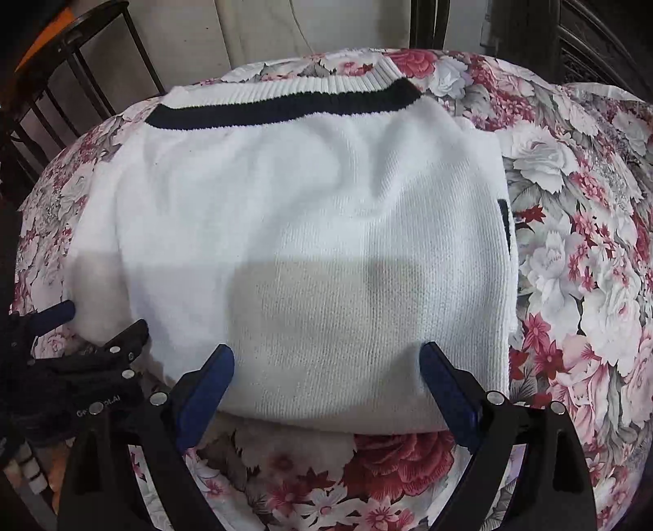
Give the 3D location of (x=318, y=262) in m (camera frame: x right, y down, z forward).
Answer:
(-0.004, -0.007, 0.115)

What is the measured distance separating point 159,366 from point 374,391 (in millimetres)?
115

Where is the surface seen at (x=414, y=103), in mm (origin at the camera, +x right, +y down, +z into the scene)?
(62, -124, 139)

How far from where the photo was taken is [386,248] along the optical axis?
11.3 centimetres

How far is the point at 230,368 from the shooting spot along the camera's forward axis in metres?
0.101

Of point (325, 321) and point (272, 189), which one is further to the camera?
point (272, 189)

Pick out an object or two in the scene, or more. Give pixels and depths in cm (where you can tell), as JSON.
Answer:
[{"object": "white knitted sweater", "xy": [306, 225], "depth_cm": 11.9}, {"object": "small dark tag", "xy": [505, 221]}, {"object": "flowered tablecloth", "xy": [571, 245]}]

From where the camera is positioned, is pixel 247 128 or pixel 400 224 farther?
pixel 247 128

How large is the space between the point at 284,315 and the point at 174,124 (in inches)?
8.15

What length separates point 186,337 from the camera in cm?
11.5

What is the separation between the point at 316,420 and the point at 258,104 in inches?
8.66

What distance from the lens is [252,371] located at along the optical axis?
106mm

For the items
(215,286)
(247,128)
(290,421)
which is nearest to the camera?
(290,421)

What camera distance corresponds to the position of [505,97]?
146 millimetres

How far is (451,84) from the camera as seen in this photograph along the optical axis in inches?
5.94

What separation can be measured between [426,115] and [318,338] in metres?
0.153

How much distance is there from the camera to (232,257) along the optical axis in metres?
0.123

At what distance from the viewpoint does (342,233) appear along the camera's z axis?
11.7cm
